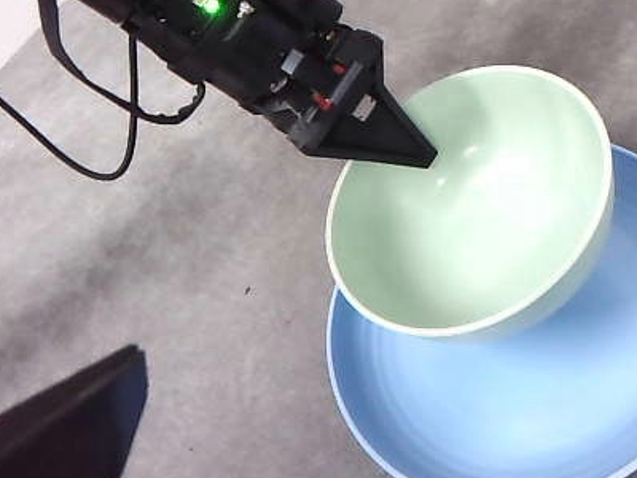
If the hand keeps moving straight where it points, how far until the fingertips are level with the plate seen at (586, 402) in centimeters? No need to be exact.
17
If the hand keeps moving straight where it points, how far until the fingertips are level with the bowl seen at (470, 206) in centimeters? No need to be exact.
24
Would a move to the left bring the gripper in line with the plate seen at (586, 402)?
no
In the gripper's frame of reference, is the plate seen at (586, 402) up or down from the jaws' axis, and how much in centimeters? No need to be exact.
14 down
Is the gripper to the left of the bowl seen at (470, 206) in the image?
yes
